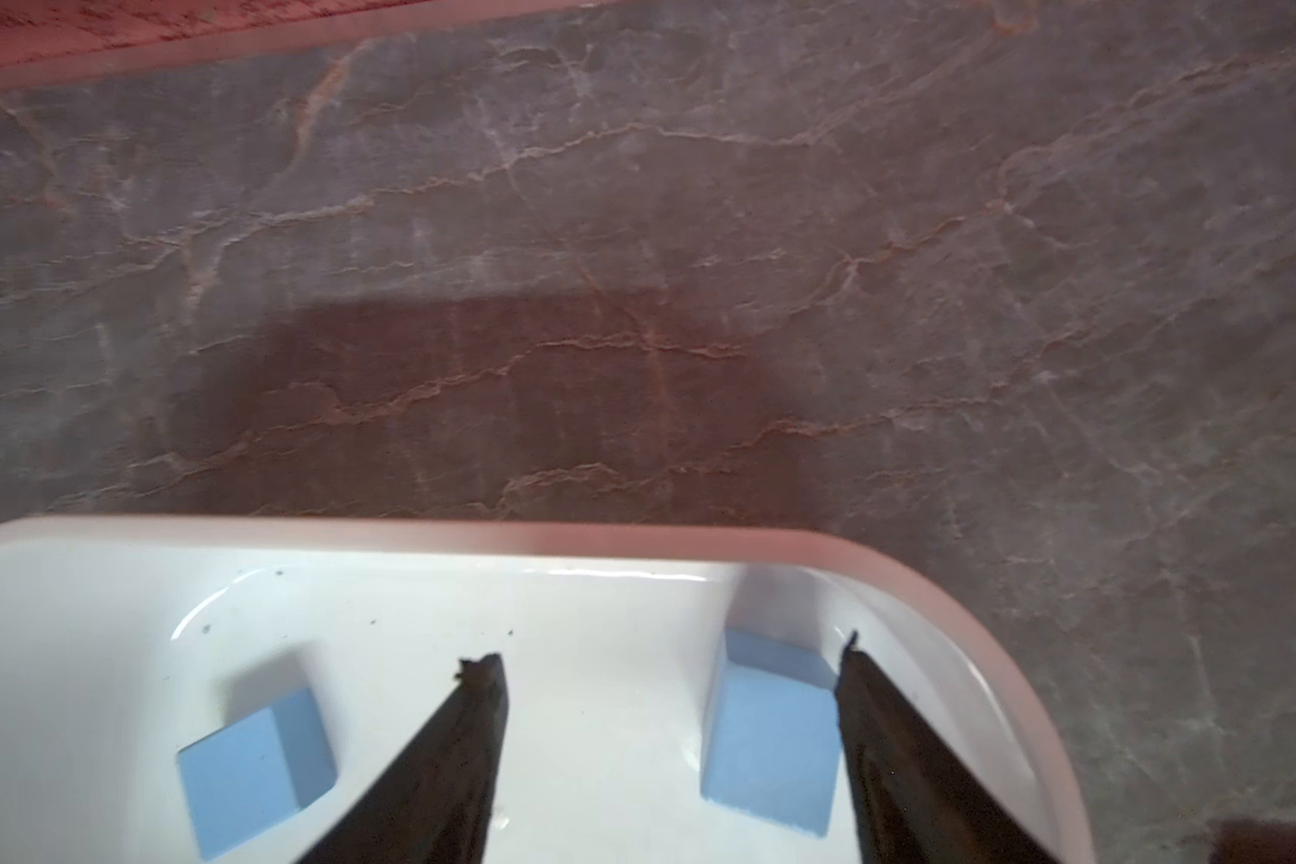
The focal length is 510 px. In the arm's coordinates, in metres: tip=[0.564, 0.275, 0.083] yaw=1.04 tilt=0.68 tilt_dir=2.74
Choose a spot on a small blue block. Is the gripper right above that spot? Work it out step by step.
Small blue block: at (256, 770)
Going straight down, the gripper lands at: (688, 627)
Error right in the image ≈ -0.118 m
Error up in the image ≈ -0.034 m
Image right, in the arm's axes = (cos(yaw), sin(yaw)) = (cos(1.04), sin(1.04)) = (0.506, 0.862)
Image up, in the arm's axes = (-sin(yaw), cos(yaw)) = (-0.862, 0.506)
Move = error right × image right + error up × image up = -0.118 × (0.506, 0.862) + (-0.034) × (-0.862, 0.506) = (-0.030, -0.119) m
Goal = tip + move = (0.564, 0.275) + (-0.030, -0.119) = (0.534, 0.156) m
Length of the move = √((-0.030)² + (-0.119)²) = 0.123 m
Lined up (within 0.02 m)? 0.123 ≥ 0.02, so no
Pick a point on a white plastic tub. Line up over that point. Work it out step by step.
White plastic tub: at (124, 630)
Going straight down, the gripper lands at: (688, 627)
Error right in the image ≈ -0.157 m
Error up in the image ≈ -0.001 m
Image right, in the arm's axes = (cos(yaw), sin(yaw)) = (cos(1.04), sin(1.04)) = (0.506, 0.862)
Image up, in the arm's axes = (-sin(yaw), cos(yaw)) = (-0.862, 0.506)
Move = error right × image right + error up × image up = -0.157 × (0.506, 0.862) + (-0.001) × (-0.862, 0.506) = (-0.079, -0.136) m
Goal = tip + move = (0.564, 0.275) + (-0.079, -0.136) = (0.485, 0.139) m
Length of the move = √((-0.079)² + (-0.136)²) = 0.157 m
Lined up already (within 0.02 m)? 0.157 ≥ 0.02, so no
